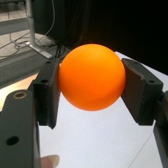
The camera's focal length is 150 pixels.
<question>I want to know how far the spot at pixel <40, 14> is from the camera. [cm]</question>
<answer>196.2 centimeters</answer>
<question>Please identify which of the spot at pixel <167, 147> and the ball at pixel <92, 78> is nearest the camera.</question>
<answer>The spot at pixel <167, 147></answer>
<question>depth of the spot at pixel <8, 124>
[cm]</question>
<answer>5.6 centimeters</answer>
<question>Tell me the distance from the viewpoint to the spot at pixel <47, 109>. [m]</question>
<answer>0.082 meters</answer>
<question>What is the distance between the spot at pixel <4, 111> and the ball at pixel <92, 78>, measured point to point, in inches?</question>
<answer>2.0 inches</answer>
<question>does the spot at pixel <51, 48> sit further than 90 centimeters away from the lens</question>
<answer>Yes</answer>
